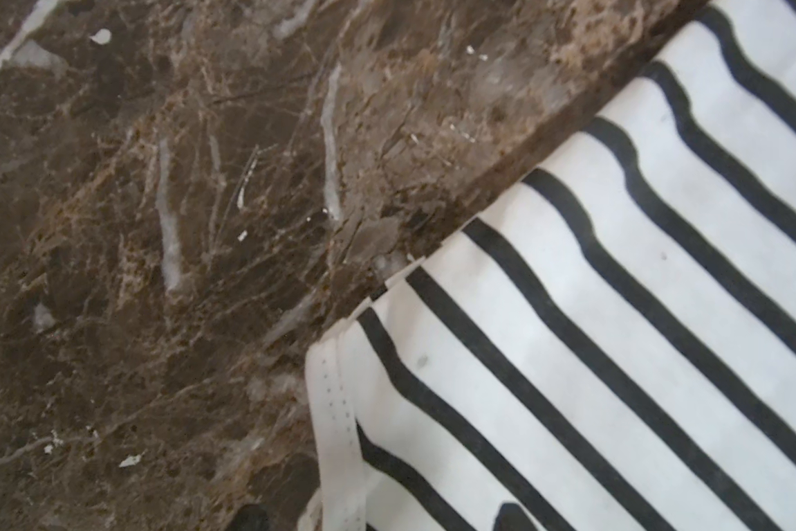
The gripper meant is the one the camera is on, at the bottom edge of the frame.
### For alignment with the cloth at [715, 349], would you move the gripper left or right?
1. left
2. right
2. right

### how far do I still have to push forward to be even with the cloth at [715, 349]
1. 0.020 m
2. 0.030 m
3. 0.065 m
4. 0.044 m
2. 0.030 m

